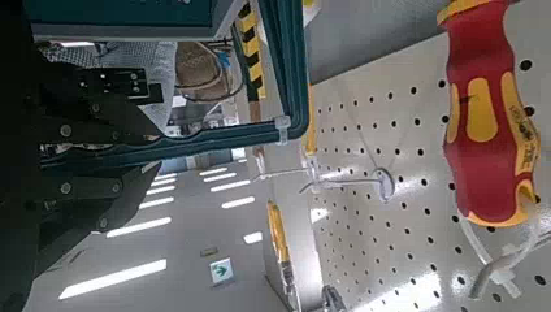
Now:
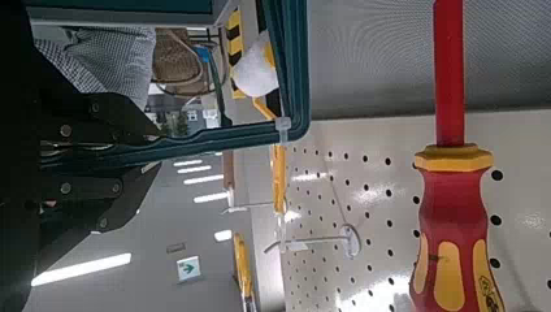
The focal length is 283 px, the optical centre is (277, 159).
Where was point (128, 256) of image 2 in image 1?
[163, 262]
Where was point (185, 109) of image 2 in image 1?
[206, 120]
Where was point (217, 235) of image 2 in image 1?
[246, 238]
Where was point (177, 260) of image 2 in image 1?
[210, 263]
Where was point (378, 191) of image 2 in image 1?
[407, 124]
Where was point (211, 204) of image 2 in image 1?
[239, 209]
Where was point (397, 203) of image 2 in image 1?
[426, 129]
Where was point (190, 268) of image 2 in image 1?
[223, 270]
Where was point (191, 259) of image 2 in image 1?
[224, 261]
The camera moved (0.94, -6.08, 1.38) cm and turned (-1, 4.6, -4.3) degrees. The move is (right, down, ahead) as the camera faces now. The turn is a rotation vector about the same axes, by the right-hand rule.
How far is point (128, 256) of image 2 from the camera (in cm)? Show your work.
In image 1: (163, 262)
Lens distortion: small
Without the rotation = (163, 262) rotated by (1, -4.6, 4.3) degrees = (129, 250)
Shift in y = 250 − 256 = -6 px, too small to triangulate
Estimated depth ≈ 321.9 cm
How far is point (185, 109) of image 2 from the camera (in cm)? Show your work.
In image 1: (206, 120)
Lens distortion: small
Without the rotation = (206, 120) rotated by (1, -4.6, 4.3) degrees = (185, 108)
Shift in y = 108 − 109 = -1 px, too small to triangulate
Estimated depth ≈ 477.9 cm
